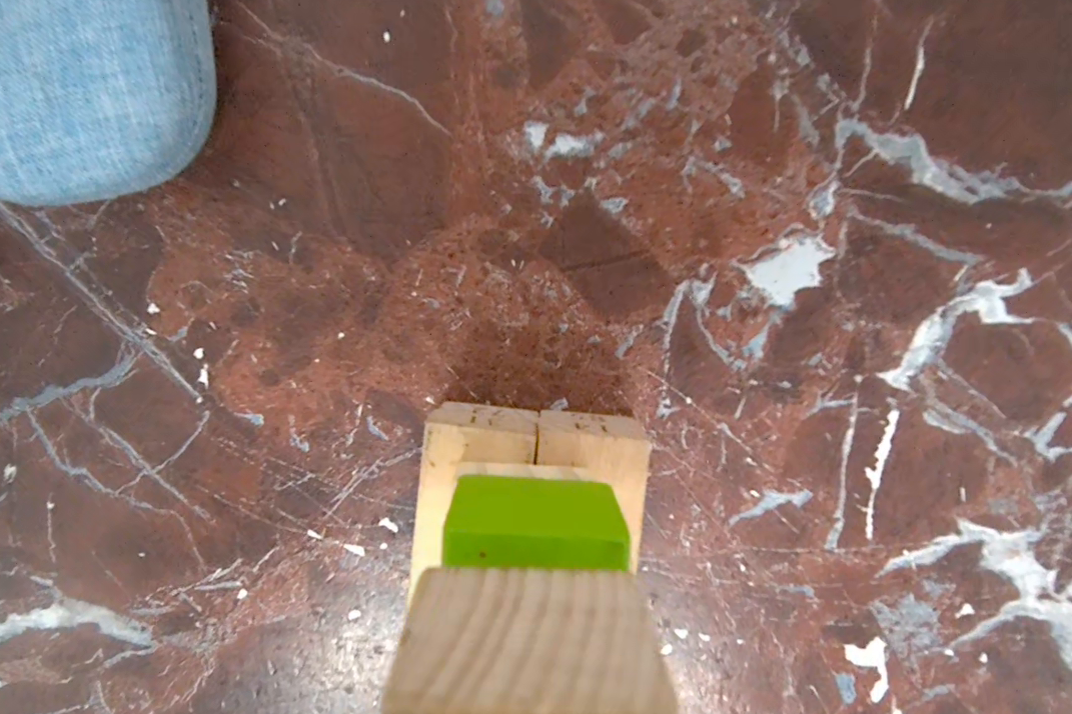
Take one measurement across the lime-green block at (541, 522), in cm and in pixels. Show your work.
Physical size ≈ 2.9 cm
Edge pixels: (445, 520), (626, 524)
Size in the image = √((626 − 445)² + (524 − 520)²) = 181 px
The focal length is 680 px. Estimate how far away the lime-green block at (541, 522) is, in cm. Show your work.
Distance from the camera = focal length × physical size ÷ size in the image = 680 × 2.9 ÷ 181 = 10.9 cm
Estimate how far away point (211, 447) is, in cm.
18.0
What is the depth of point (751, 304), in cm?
17.3
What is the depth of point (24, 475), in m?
0.182
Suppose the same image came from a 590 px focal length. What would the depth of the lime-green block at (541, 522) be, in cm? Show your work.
Distance from the camera = focal length × physical size ÷ size in the image = 590 × 2.9 ÷ 181 = 9.5 cm
